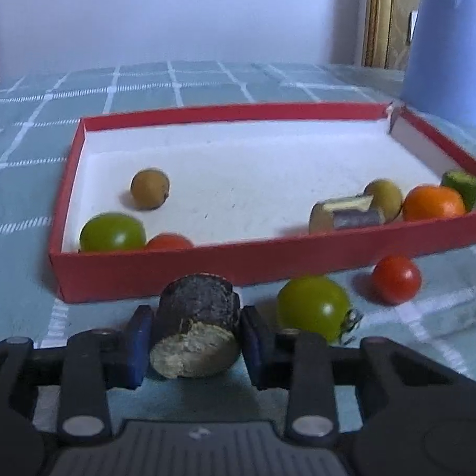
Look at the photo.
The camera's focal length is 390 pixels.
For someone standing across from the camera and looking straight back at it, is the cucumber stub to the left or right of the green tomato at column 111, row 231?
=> left
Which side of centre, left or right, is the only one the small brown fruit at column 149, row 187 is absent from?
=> right
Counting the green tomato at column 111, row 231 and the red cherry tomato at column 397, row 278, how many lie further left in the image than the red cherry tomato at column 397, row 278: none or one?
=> one
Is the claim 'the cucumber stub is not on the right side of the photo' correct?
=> no
